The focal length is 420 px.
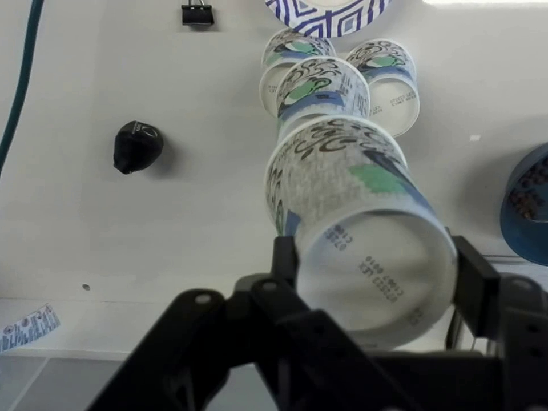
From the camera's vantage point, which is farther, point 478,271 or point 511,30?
point 511,30

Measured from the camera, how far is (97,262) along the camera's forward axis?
681mm

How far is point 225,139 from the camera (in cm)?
54.8

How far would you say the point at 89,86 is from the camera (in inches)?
21.02

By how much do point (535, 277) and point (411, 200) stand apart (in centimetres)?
56.1

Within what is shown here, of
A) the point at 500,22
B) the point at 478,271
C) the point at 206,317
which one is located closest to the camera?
the point at 206,317

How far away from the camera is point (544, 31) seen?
438 mm

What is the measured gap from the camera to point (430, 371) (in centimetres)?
8.9

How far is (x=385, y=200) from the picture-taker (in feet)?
0.479

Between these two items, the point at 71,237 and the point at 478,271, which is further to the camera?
the point at 71,237

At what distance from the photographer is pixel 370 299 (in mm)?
157

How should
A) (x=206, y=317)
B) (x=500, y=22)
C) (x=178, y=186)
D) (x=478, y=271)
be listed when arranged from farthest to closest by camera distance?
(x=178, y=186), (x=500, y=22), (x=478, y=271), (x=206, y=317)

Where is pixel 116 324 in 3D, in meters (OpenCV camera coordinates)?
(-0.252, 0.191, 0.682)

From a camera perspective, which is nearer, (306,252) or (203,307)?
(203,307)

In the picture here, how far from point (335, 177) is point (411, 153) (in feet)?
1.318

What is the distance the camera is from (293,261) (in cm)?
14.3

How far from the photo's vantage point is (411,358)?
9.4 cm

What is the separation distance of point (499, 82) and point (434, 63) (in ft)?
0.261

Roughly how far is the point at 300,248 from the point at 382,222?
3.1cm

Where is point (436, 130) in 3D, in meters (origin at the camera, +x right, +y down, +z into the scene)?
(0.202, -0.093, 0.511)

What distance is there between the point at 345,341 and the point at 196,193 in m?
0.522

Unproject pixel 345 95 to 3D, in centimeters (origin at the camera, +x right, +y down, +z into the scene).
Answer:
(5.4, -8.3, 31.3)

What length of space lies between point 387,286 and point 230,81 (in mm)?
406
